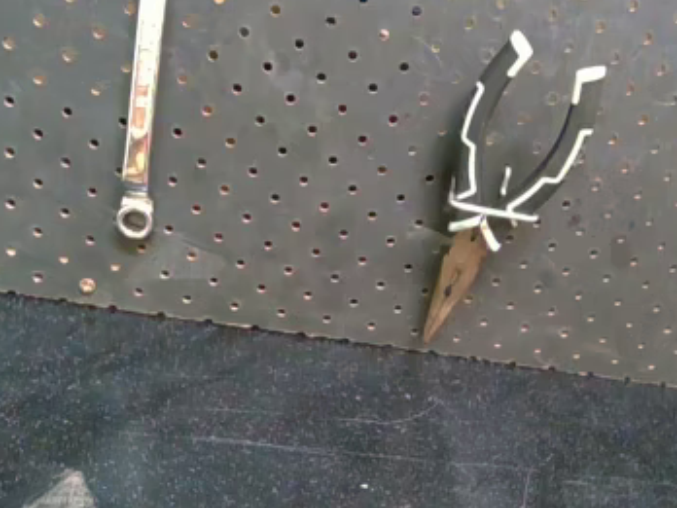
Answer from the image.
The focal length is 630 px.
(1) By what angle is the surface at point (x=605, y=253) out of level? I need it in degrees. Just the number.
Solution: 82
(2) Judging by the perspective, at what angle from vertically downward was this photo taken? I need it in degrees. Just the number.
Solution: 60
